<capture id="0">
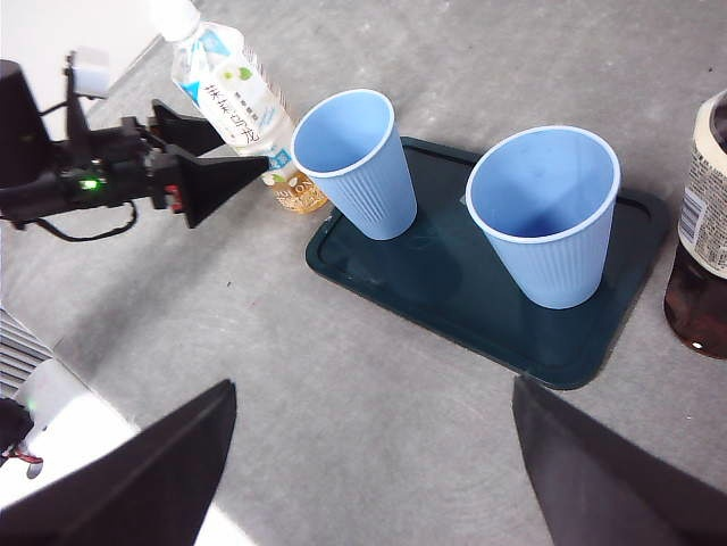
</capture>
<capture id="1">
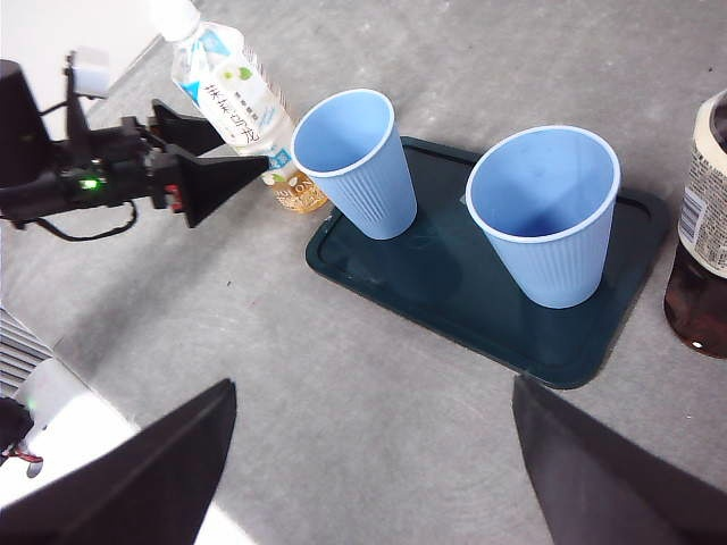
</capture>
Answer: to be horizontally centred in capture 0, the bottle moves right.
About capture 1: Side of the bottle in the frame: left.
